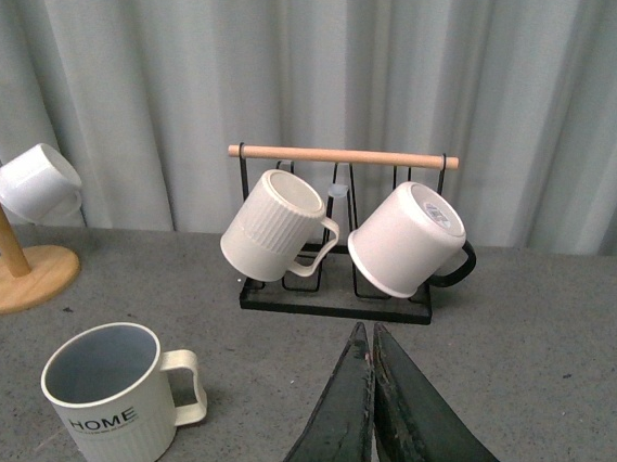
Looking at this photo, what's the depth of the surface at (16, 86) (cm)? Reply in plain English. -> Depth: 56.9 cm.
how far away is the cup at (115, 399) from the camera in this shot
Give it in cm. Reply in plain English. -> Maybe 29.7 cm.
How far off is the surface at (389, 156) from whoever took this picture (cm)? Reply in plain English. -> That's 45.8 cm.
